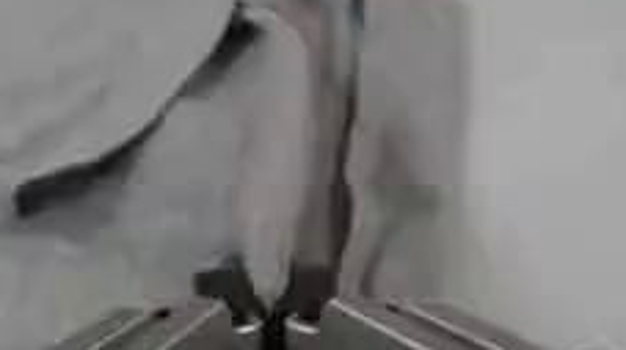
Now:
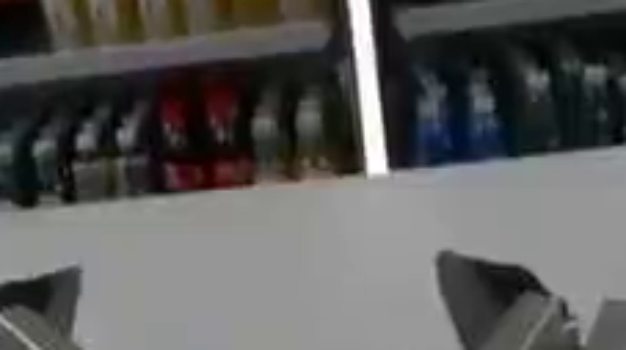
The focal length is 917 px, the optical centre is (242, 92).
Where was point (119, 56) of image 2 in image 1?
out of view
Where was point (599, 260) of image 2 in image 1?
out of view
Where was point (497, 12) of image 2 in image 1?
out of view
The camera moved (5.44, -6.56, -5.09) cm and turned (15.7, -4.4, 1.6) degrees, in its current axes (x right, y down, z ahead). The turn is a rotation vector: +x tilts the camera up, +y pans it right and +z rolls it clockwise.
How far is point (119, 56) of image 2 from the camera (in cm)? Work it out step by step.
In image 1: out of view, so can't triangulate
Estimated depth ~ 138.0 cm
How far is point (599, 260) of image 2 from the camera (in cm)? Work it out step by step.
In image 1: out of view, so can't triangulate
Estimated depth ~ 47.1 cm
